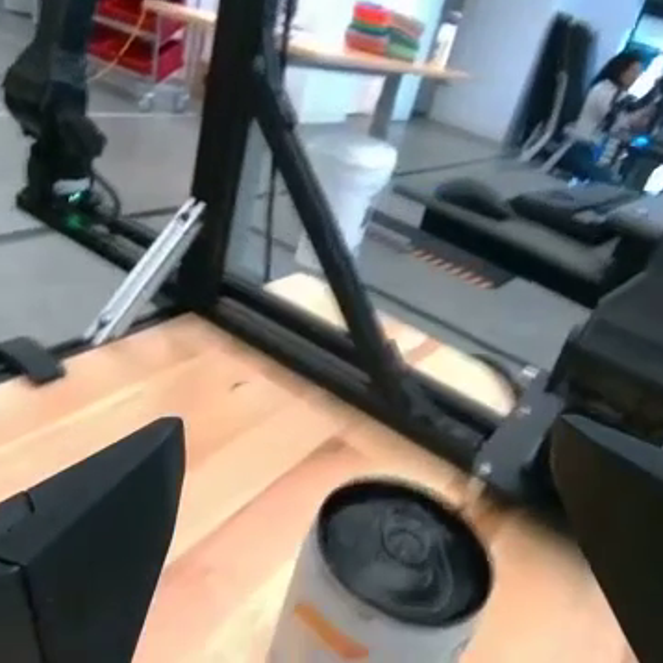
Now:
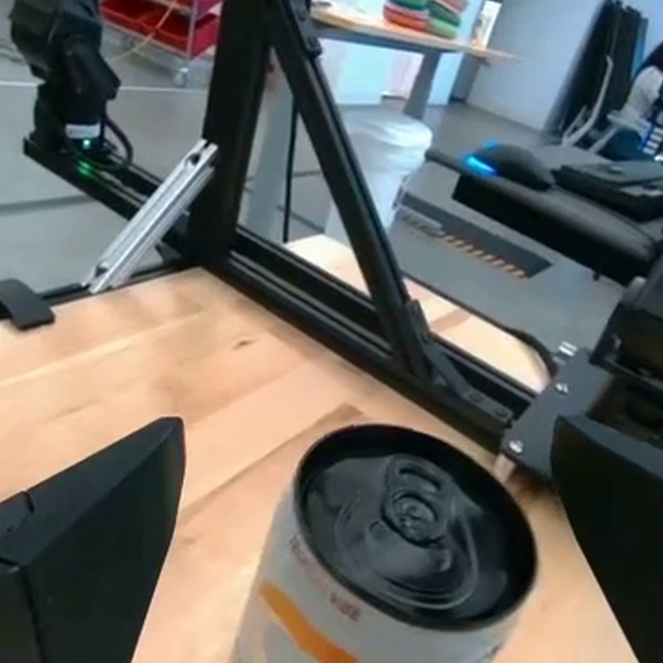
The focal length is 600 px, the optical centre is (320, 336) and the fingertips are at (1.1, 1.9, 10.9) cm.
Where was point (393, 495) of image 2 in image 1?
[389, 531]
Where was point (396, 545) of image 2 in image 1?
[394, 568]
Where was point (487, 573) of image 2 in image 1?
[459, 584]
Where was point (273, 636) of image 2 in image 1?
[307, 642]
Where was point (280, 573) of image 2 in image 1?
[312, 595]
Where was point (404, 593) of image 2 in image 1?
[402, 602]
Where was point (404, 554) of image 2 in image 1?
[400, 574]
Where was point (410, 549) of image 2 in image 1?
[404, 570]
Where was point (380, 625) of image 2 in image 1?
[386, 626]
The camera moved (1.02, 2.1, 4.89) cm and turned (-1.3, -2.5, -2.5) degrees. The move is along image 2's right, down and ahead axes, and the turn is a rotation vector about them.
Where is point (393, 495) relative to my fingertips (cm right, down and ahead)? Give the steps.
Match in image 1: (389, 531)
Lens distortion: small, but the point shifts too little to triangulate reliably
Depth by eye ≈ 13.2 cm
Right of the camera = (x - centre x) × depth / focal length = (393 - 320) × 13.2 / 600 = 1.6 cm
Down from the camera = (y - centre y) × depth / focal length = (495 - 336) × 13.2 / 600 = 3.5 cm
From the fingertips = (right, down, depth) - fingertips = (1.6, 3.5, 13.2) - (1.1, 1.9, 10.9) = (0.5, 1.6, 2.3) cm
Between the fingers? no
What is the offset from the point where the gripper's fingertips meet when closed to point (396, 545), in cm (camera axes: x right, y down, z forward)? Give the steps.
Match in image 1: (394, 568)
Lens distortion: small
Without the rotation = (394, 568) rotated by (1.3, 2.5, 2.5) degrees = (410, 557)
Disparity in x = 410 - 396 = 14 px
Pixels from centre = 410 - 320 = 90 px
Depth = (focal length × move right - pixels from centre × move ahead) / disparity = (600 × 1.02 - 90 × 4.89) / 14 = (612 - 440.1) / 14 = 171.9 / 14 = 12.3 cm
Right of the camera = (x - centre x) × depth / focal length = (396 - 320) × 12.3 / 600 = 1.6 cm
Down from the camera = (y - centre y) × depth / focal length = (545 - 336) × 12.3 / 600 = 4.3 cm
From the fingertips = (right, down, depth) - fingertips = (1.6, 4.3, 12.3) - (1.1, 1.9, 10.9) = (0.5, 2.4, 1.4) cm
Between the fingers? no
